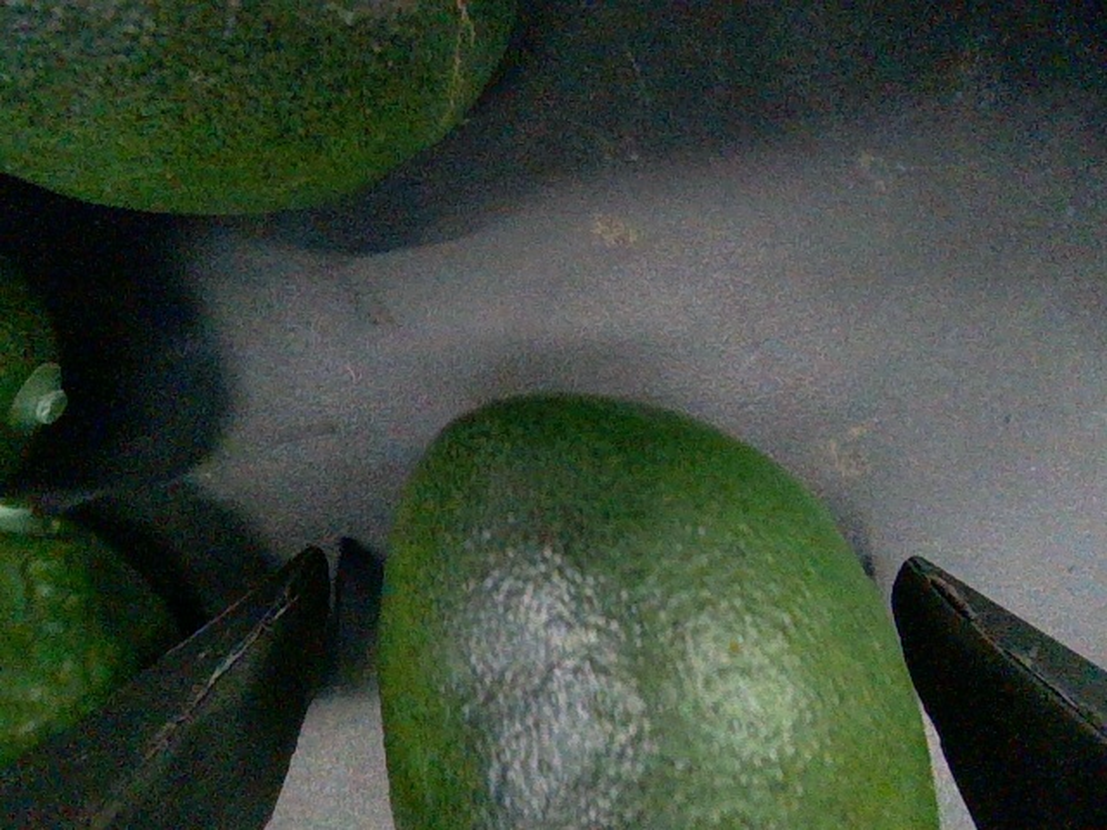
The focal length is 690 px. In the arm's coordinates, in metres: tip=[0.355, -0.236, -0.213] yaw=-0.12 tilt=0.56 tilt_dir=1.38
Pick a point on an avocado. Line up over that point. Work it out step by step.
Avocado: at (635, 632)
Where the gripper would land: (607, 578)
Offset right in the picture ≈ -0.002 m
Offset up in the picture ≈ 0.003 m
Picture right, in the arm's axes = (cos(yaw), sin(yaw)) = (cos(-0.12), sin(-0.12)) = (0.993, -0.120)
Picture up, in the arm's axes = (-sin(yaw), cos(yaw)) = (0.120, 0.993)
Move = offset right * picture right + offset up * picture up = -0.002 * (0.993, -0.120) + 0.003 * (0.120, 0.993) = (-0.002, 0.003) m
Goal = tip + move = (0.355, -0.236) + (-0.002, 0.003) = (0.353, -0.233) m
Distance to move = sqrt((-0.002)^2 + 0.003^2) = 0.004 m
Lined up already (within 0.02 m)? 0.004 < 0.02, so yes
